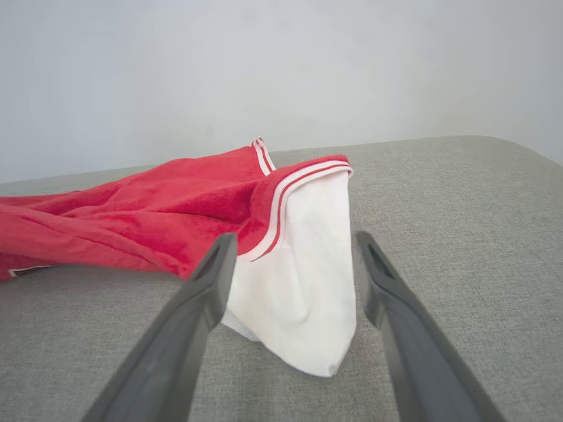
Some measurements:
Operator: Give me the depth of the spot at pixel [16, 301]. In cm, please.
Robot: Roughly 21.2 centimetres from the viewpoint.
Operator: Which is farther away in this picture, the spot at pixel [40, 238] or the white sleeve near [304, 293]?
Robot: the spot at pixel [40, 238]
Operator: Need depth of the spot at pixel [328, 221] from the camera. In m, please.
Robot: Close to 0.179 metres.
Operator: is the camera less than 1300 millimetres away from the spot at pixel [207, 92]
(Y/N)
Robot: Y
